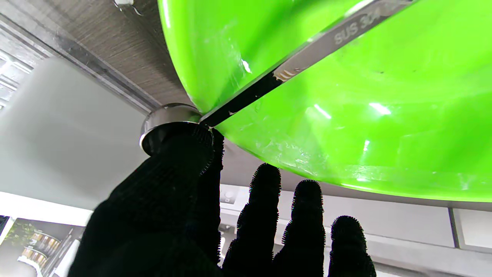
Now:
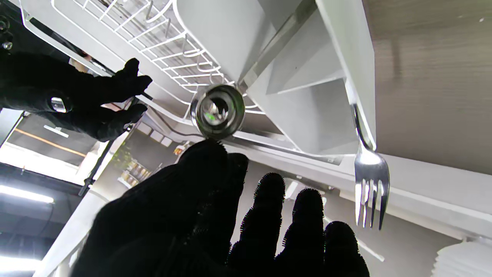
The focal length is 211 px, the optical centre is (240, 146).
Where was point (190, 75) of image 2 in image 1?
hidden
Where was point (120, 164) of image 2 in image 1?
[19, 240]
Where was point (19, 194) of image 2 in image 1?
out of view
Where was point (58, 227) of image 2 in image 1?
out of view
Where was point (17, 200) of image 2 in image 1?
out of view
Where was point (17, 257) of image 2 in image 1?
out of view
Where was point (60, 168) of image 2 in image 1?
out of view
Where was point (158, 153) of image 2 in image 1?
hidden
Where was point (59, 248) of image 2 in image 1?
out of view
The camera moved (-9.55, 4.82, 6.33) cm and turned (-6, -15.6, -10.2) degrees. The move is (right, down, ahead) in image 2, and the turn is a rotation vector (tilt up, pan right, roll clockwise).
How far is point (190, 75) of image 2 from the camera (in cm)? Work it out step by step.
In image 1: hidden, so can't triangulate
Depth by eye: about 48.1 cm
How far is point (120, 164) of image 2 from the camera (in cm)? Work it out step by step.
In image 1: (19, 240)
Lens distortion: too large to triangulate
Depth by eye: about 94.2 cm
